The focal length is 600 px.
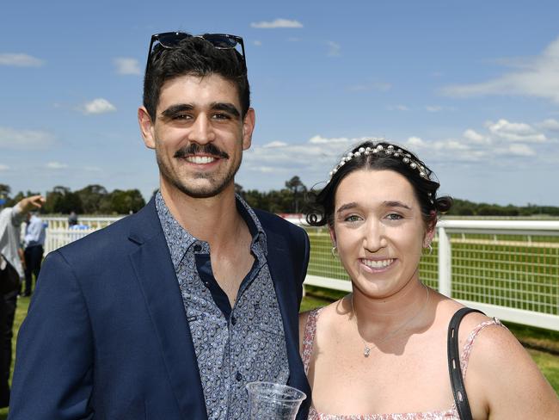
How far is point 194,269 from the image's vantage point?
8.26 ft

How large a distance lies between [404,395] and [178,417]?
940 millimetres

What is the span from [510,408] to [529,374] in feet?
0.49

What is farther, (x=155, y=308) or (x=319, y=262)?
(x=319, y=262)

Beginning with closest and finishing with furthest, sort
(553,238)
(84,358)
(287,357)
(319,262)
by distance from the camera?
(84,358)
(287,357)
(553,238)
(319,262)

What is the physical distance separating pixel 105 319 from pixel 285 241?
1109 mm

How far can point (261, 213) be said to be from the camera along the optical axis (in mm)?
3186

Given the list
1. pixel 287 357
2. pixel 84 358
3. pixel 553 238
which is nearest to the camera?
pixel 84 358

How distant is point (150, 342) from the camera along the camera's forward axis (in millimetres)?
2271

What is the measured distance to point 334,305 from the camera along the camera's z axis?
311 centimetres

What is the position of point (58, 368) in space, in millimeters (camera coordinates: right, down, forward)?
(-783, 563, 2143)

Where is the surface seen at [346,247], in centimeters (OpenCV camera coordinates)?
(30, 17, 271)

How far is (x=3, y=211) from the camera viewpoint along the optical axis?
9797 mm

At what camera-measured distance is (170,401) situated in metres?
2.23

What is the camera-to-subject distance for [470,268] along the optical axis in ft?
25.4

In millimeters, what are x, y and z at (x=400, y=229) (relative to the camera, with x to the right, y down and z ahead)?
(527, 84, 2633)

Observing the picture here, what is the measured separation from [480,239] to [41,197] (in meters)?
6.24

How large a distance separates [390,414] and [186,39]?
1.86 meters

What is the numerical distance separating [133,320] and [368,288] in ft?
3.40

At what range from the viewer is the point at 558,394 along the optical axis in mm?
6020

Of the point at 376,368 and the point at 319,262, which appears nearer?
the point at 376,368

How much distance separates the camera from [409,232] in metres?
2.64

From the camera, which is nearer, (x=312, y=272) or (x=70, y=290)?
(x=70, y=290)
